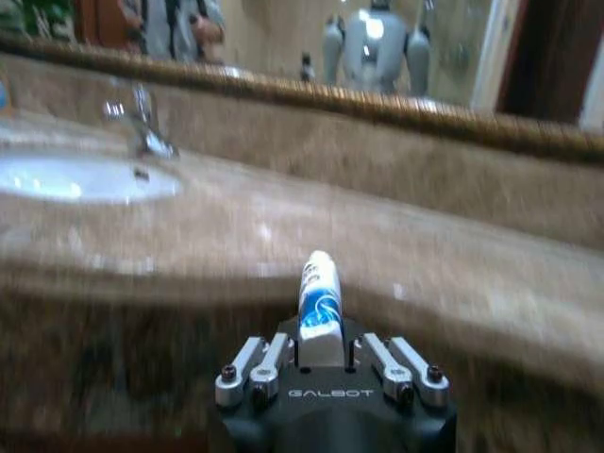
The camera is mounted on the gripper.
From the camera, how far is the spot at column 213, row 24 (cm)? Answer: 143 centimetres.
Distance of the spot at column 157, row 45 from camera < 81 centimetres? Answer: No.
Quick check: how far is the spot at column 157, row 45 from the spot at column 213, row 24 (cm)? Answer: 29 centimetres.
